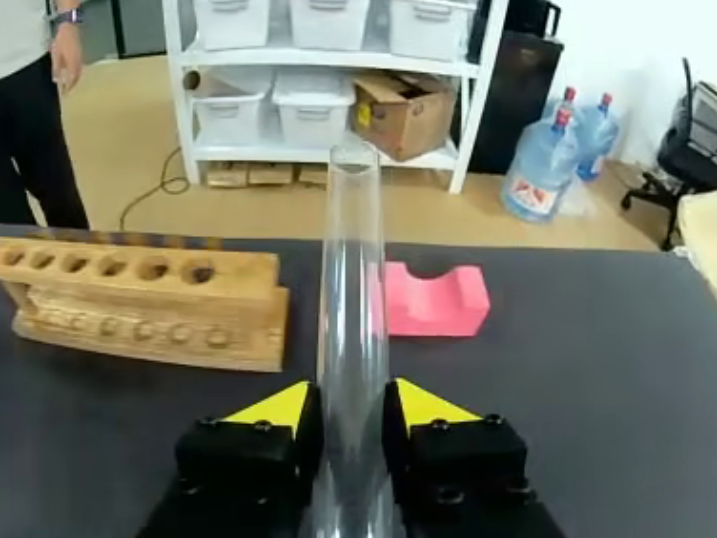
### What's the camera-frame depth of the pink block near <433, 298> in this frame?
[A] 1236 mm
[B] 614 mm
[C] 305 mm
C

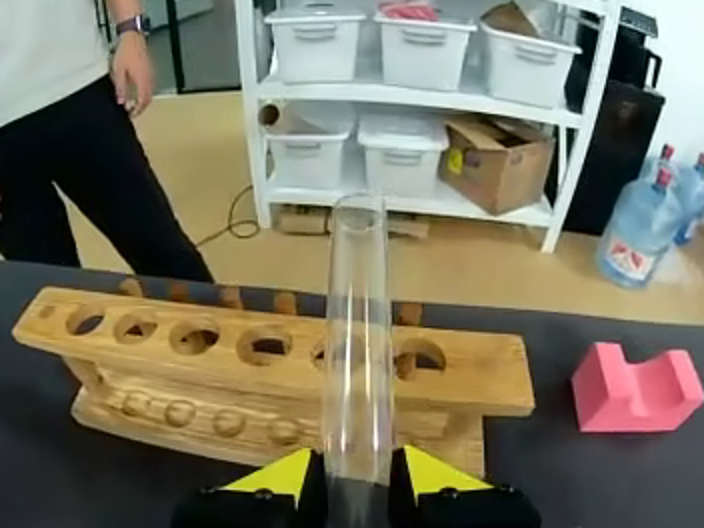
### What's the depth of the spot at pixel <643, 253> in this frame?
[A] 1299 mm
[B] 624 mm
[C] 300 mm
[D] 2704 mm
A

